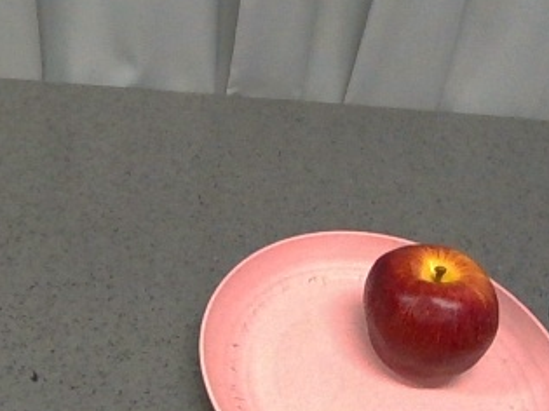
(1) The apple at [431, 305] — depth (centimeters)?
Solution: about 39.8 centimeters
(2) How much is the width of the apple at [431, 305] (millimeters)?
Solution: about 75 millimeters
